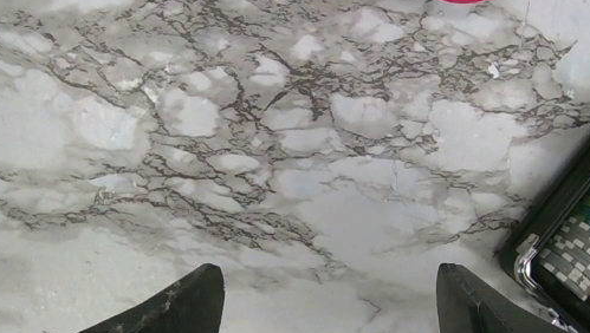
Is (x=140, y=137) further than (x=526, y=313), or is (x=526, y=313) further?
(x=140, y=137)

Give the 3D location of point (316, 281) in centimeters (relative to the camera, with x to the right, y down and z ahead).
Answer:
(1.3, 6.8, 29.7)

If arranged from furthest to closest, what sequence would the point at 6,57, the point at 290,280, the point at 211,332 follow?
the point at 290,280 > the point at 6,57 > the point at 211,332

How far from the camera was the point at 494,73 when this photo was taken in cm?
29.7

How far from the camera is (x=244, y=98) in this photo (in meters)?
0.280

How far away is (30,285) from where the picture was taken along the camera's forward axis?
27.7 cm

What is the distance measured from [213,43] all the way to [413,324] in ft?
0.660

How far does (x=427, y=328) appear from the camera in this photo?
31.0cm

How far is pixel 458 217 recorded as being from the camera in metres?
0.304

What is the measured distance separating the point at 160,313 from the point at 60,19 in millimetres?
208

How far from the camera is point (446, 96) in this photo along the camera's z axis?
294 millimetres

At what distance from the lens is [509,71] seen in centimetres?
29.8

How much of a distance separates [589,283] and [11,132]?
315 millimetres

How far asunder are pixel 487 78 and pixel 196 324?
239 mm

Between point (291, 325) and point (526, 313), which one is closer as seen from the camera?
point (526, 313)

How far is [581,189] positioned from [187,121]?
223mm

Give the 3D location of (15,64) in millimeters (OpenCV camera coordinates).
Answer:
(-132, -48, 265)

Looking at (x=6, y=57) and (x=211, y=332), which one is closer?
(x=211, y=332)

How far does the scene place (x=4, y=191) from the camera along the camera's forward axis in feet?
0.889

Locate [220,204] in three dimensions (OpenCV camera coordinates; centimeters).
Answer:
(-4.0, 2.1, 28.5)

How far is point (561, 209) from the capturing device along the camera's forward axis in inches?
11.05

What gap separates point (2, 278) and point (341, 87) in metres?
0.202

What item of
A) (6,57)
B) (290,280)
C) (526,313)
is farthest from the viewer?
(290,280)
